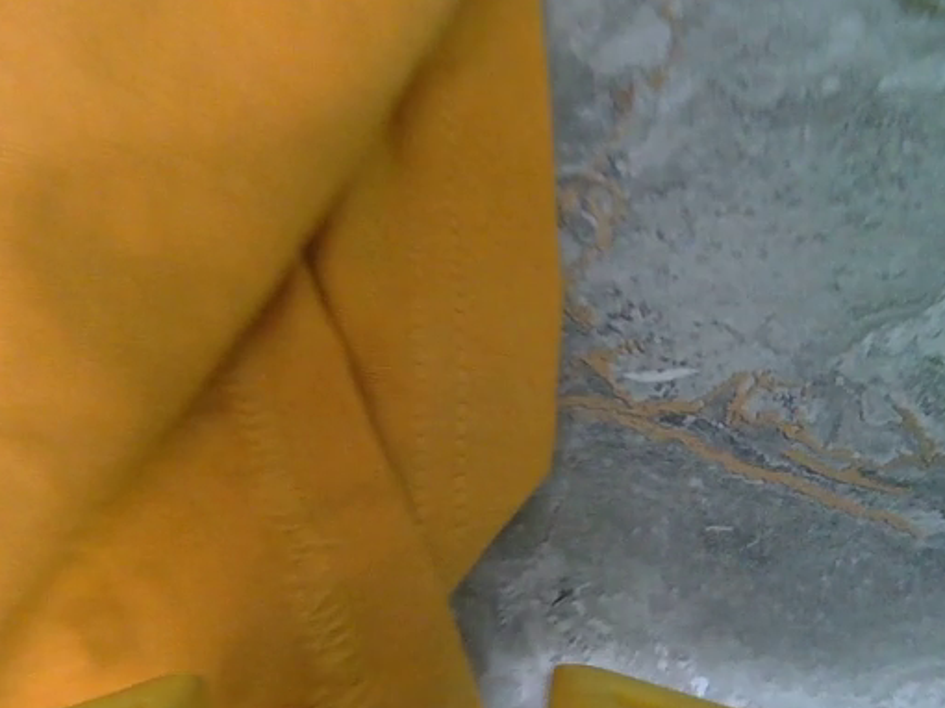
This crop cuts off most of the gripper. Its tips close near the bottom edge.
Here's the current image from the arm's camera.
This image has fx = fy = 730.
The arm's lateral step to align the jaws with the folded hem at x=406, y=543 is 4 mm right.
Along the gripper's pointing direction, the folded hem at x=406, y=543 lies ahead of the fingertips by 24 mm.
The up/down move of the end effector in its own frame that lines it up with the folded hem at x=406, y=543 is 9 mm up.
